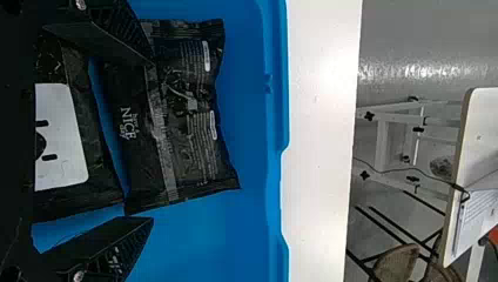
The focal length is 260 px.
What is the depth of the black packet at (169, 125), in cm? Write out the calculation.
Physical span ~ 13.6 cm
Endpoints: (160, 20), (177, 202)
Span in pixels = sqrt((177 - 160)**2 + (202 - 20)**2) = 183 px
Depth = focal length * physical span / span in pixels = 260 * 13.6 / 183 = 19.3 cm
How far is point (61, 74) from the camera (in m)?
0.148
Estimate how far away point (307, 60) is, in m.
0.283
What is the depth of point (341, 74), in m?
0.317
